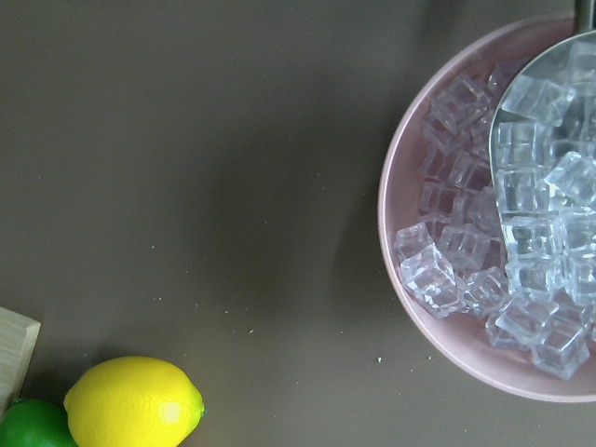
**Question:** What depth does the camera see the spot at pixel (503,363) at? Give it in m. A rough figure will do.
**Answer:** It's roughly 0.25 m from the lens.

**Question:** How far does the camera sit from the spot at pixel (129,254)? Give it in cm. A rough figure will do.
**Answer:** Looks like 33 cm.

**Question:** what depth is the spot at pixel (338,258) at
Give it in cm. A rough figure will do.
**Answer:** 32 cm, roughly.

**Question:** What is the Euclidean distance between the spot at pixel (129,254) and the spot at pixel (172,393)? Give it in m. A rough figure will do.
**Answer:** Close to 0.11 m.

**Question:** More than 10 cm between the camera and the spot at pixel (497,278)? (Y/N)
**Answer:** Y

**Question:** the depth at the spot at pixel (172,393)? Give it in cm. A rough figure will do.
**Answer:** The depth is 29 cm.

